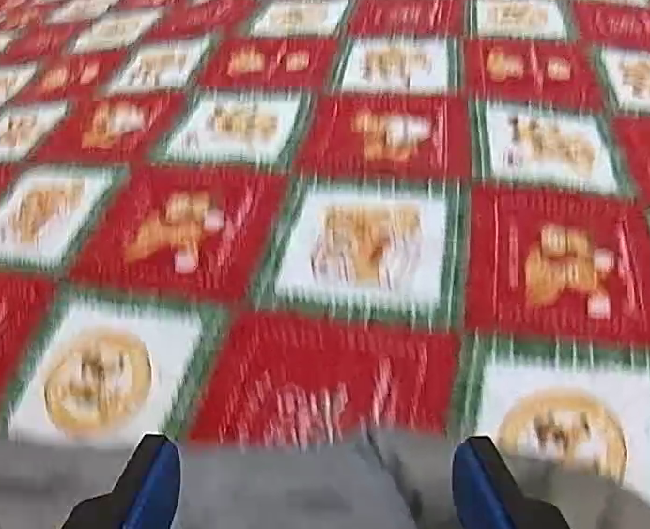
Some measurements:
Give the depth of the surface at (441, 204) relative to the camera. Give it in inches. Roughly 11.2 inches from the viewpoint.
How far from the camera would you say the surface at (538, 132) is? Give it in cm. 32.0 centimetres, roughly.
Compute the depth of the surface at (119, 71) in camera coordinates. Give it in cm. 44.5 centimetres or so.
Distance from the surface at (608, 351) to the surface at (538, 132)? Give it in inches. Around 6.1 inches, point to point.
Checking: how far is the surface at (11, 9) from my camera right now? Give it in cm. Looks like 65.3 centimetres.
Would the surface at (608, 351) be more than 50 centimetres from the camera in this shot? no
